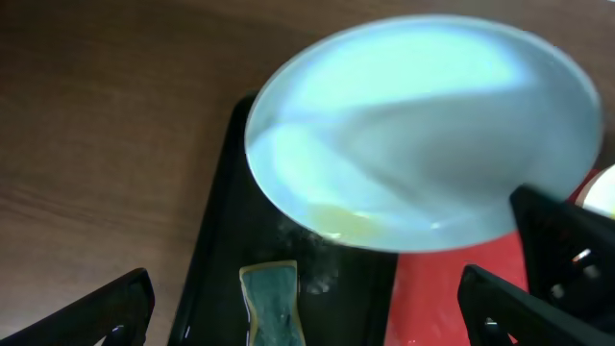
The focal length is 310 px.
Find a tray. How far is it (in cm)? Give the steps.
Pixel: (248, 235)
Opposite edges: (203, 218), (394, 271)
Size in pixels = √((394 - 203)² + (271 - 218)²) = 198 px
Physical size ≈ 19.4 cm
Depth = focal length × physical size / size in pixels = 310 × 19.4 / 198 = 30.4 cm
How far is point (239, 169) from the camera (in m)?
0.333
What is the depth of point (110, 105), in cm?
33.7
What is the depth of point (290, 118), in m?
0.182
